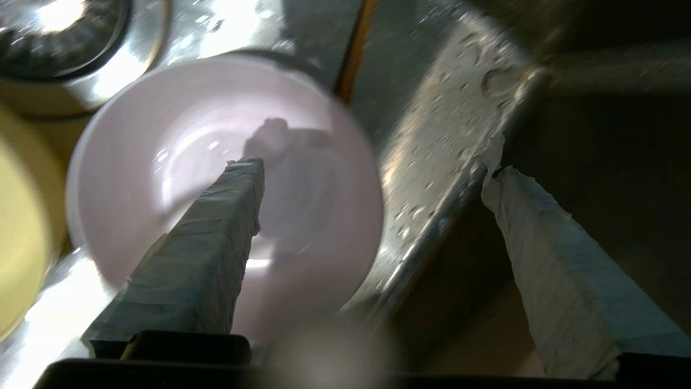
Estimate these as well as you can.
Input: Say how far the surface at (x=441, y=230) is from the surface at (x=28, y=107). Give it in centimeters. Answer in a sentence.
Output: A straight line from the surface at (x=441, y=230) to the surface at (x=28, y=107) would be 22.2 centimeters long.
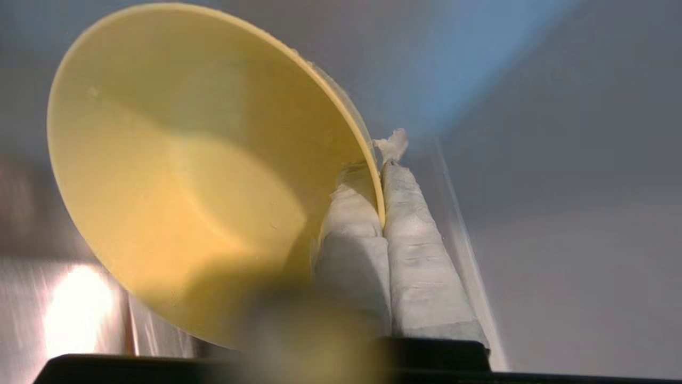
Input: Say how far the surface at (x=59, y=345) is from the surface at (x=121, y=333). Give it in centimeters. Answer in a sentence.
Output: A straight line from the surface at (x=59, y=345) to the surface at (x=121, y=333) would be 5.3 centimeters long.
